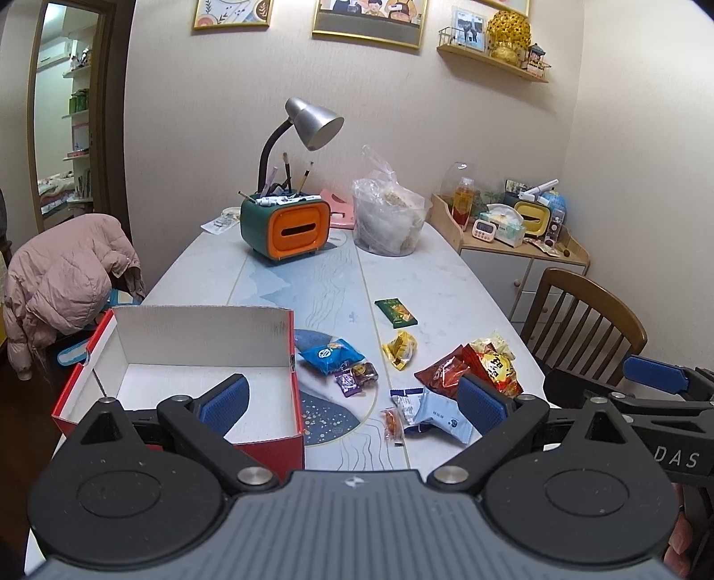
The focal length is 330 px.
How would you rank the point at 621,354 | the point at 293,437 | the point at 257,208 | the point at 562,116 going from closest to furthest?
the point at 293,437
the point at 257,208
the point at 621,354
the point at 562,116

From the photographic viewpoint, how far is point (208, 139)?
105.0cm

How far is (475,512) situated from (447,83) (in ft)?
4.301

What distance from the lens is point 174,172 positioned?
1.096 meters

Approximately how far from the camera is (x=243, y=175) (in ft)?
3.729

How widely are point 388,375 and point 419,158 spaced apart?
0.929m

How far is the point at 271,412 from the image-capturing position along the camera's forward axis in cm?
42.1

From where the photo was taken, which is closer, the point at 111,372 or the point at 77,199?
the point at 111,372

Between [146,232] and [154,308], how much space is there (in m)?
1.038

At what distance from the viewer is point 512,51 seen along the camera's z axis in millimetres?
848

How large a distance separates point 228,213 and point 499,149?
1.047 metres

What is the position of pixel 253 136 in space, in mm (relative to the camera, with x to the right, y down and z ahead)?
(-360, -578, 1068)

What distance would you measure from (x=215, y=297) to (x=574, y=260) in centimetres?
119.6

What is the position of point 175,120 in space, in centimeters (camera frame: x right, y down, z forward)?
(-66.6, -66.3, 99.3)

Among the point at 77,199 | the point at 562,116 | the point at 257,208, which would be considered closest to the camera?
the point at 257,208

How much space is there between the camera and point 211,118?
1.013m

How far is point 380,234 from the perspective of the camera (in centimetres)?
88.1

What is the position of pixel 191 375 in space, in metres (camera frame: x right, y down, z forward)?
(-0.242, 0.117, 0.449)

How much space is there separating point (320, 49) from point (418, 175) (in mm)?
598

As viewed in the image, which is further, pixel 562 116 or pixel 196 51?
pixel 562 116

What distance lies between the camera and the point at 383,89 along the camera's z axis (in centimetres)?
102.0

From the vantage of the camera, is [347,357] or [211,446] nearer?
[211,446]

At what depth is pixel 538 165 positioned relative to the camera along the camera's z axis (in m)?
1.183
